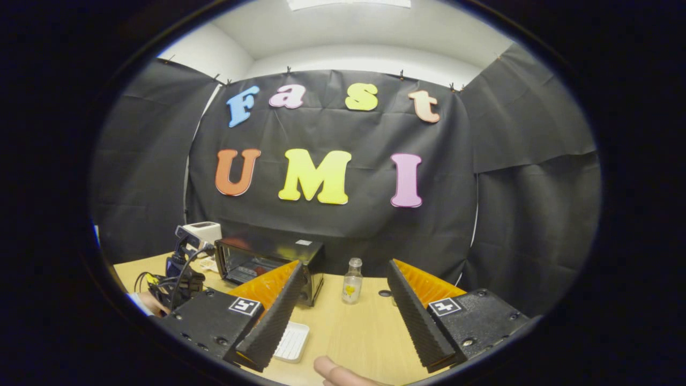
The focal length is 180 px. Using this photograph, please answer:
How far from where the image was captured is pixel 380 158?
2.845ft

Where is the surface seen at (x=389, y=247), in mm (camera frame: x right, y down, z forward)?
(231, 297, 819)

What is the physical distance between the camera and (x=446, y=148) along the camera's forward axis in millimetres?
859

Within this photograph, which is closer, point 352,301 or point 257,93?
point 352,301

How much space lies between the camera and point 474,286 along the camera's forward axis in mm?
608

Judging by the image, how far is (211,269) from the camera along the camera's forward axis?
19.75 inches

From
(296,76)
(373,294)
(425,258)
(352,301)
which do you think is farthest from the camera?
(296,76)

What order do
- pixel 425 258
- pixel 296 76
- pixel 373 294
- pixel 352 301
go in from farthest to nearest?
pixel 296 76 > pixel 425 258 > pixel 373 294 > pixel 352 301

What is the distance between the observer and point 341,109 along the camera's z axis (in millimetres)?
910

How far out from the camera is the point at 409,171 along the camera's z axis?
33.59 inches

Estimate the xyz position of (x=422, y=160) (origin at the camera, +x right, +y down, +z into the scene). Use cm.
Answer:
(42.2, -22.0, 85.2)

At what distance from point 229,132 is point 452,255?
5.351 ft

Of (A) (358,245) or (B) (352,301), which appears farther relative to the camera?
(A) (358,245)

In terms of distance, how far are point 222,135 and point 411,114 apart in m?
1.242

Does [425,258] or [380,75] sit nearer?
[425,258]

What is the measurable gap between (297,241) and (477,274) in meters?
0.930

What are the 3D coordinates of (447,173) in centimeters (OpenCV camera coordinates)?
(57.9, -14.6, 84.1)

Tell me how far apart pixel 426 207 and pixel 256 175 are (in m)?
0.942

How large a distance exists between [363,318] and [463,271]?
0.745 meters

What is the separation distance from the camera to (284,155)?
34.73 inches

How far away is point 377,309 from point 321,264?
0.279 metres

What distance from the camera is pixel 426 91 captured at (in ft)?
2.956

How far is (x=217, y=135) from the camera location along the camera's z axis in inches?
35.04
